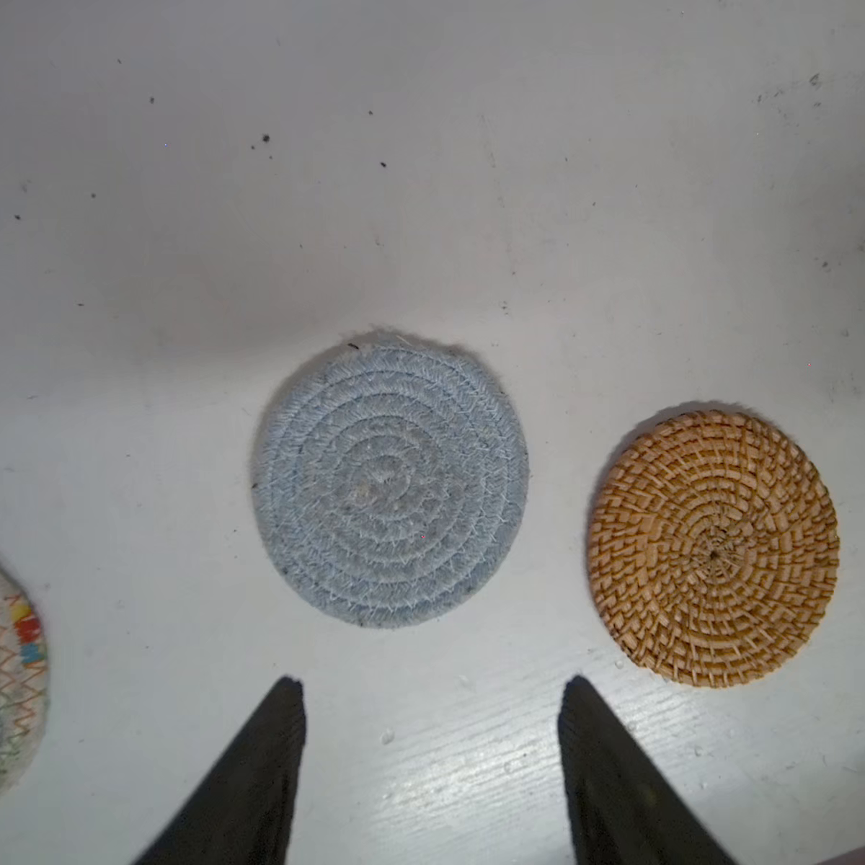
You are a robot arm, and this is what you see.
open gripper how much for the grey-blue coaster seen at 389,470?
Answer: 4.2 inches
Planning a pinch grasp on the rattan coaster seen at 711,530: how wide is it?
Answer: 4.2 inches
